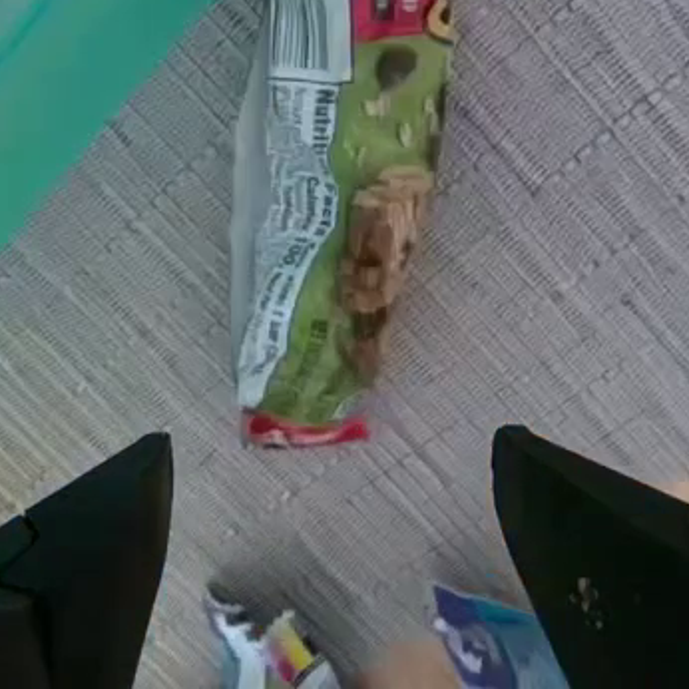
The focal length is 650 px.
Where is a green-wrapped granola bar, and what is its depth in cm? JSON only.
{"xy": [333, 231], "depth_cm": 12.5}
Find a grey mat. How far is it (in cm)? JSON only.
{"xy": [622, 192], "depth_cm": 13.4}
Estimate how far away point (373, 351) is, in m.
0.137
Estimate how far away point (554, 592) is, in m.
0.087
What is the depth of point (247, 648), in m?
0.150
